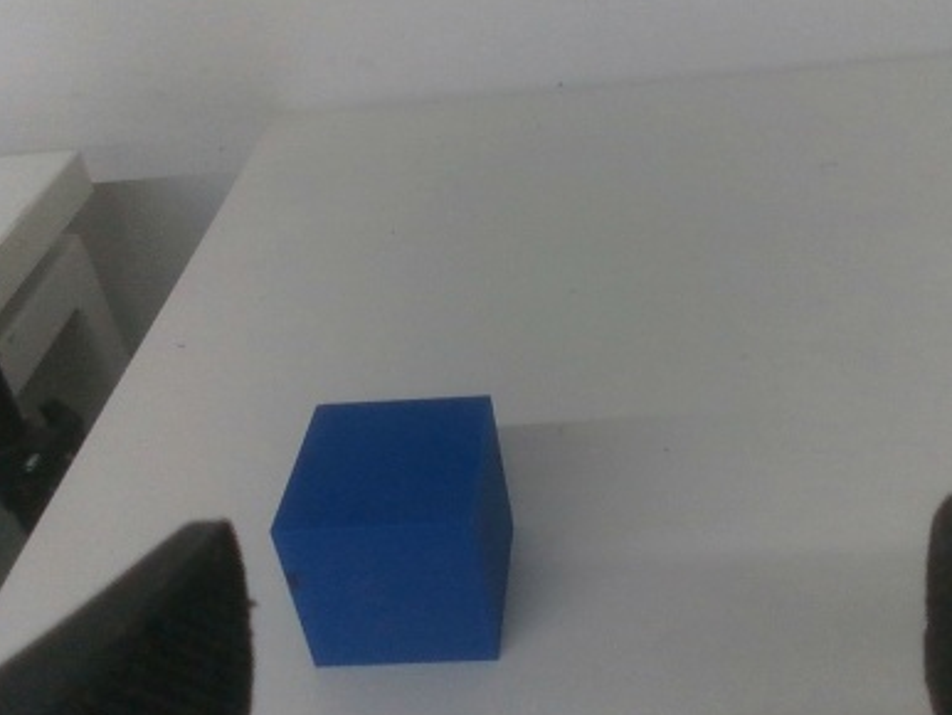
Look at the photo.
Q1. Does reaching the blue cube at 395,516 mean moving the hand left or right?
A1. left

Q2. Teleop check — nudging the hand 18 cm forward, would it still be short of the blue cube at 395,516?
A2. nope

